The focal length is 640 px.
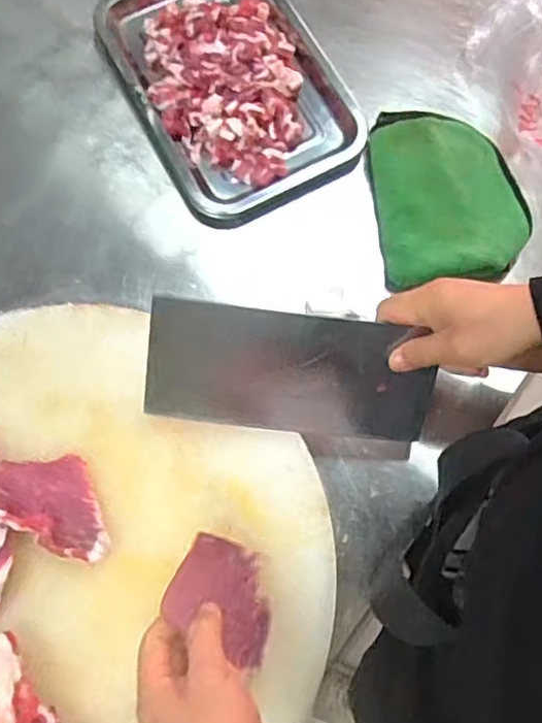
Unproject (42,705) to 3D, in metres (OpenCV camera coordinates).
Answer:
(-0.172, 0.258, 0.512)

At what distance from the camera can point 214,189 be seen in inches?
26.28

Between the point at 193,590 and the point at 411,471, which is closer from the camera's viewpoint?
the point at 193,590

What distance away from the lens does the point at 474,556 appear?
37.6cm

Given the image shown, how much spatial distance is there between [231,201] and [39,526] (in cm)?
35.1

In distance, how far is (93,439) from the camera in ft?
1.87

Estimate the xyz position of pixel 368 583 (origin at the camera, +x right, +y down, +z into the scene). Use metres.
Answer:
(0.088, 0.196, 0.586)

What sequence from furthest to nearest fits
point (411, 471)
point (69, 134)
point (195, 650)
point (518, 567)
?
point (69, 134) > point (411, 471) > point (195, 650) > point (518, 567)

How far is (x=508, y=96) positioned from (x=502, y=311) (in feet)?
1.09

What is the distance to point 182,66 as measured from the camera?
666 mm

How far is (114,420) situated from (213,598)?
0.18 meters

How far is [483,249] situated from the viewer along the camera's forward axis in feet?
2.00

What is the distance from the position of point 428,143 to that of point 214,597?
46.9 centimetres

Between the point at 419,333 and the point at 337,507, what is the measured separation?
195mm

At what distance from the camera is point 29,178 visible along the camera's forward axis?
2.210 ft

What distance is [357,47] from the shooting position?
698 millimetres

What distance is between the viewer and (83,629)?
53.7 centimetres

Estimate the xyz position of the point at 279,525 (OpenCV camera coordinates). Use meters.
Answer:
(0.008, 0.136, 0.550)

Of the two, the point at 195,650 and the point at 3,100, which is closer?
the point at 195,650

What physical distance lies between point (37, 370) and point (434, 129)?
0.45 metres

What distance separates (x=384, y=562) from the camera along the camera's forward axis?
1.948ft

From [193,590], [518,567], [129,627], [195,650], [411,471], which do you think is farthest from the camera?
[411,471]

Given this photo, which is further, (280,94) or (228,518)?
(280,94)
